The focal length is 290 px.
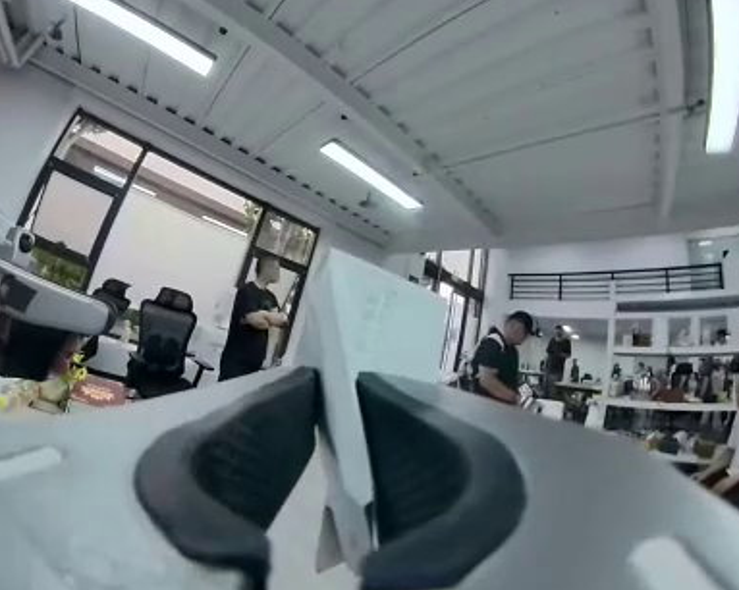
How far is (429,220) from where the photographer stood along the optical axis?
4044 millimetres

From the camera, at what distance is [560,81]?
1379 millimetres

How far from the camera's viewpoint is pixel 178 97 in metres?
2.068

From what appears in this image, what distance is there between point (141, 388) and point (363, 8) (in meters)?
2.854

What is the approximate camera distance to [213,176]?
309.3 cm

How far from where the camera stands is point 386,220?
437.4 cm

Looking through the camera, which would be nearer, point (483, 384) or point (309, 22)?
point (309, 22)

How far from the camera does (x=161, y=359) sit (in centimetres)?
209.8

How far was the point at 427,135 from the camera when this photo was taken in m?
2.210

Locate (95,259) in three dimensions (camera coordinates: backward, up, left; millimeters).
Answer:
(-2333, 223, 2892)

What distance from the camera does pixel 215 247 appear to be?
3339mm

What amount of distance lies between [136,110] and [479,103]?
332.6 cm

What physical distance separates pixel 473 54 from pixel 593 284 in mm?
4514

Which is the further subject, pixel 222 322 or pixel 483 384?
pixel 222 322

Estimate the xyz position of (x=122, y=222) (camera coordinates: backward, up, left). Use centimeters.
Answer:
(-249.7, 67.1, 272.4)

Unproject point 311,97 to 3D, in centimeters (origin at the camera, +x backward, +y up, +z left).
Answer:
(-194.4, 157.3, 45.0)

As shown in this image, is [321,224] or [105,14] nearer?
[105,14]

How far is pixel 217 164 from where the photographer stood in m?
3.013

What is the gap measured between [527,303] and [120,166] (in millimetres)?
6461

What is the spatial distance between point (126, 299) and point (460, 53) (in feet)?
10.861

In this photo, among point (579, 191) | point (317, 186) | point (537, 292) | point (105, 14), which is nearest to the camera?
point (105, 14)

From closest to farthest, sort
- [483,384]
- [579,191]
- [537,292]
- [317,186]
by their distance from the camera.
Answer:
[483,384] → [579,191] → [317,186] → [537,292]

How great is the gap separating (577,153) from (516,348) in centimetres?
169.4
